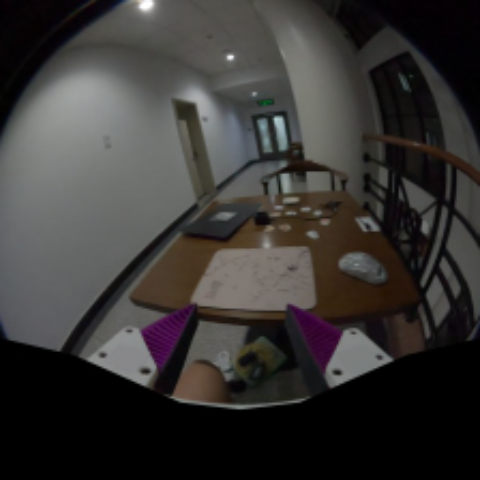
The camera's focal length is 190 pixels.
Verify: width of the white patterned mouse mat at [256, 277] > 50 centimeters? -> No
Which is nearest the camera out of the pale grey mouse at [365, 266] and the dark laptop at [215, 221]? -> Going with the pale grey mouse.
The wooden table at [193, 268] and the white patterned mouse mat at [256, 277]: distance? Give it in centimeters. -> approx 18.1 centimeters
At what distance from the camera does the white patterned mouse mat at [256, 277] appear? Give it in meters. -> That's 0.428 meters.
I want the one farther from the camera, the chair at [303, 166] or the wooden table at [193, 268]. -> The chair, by depth.
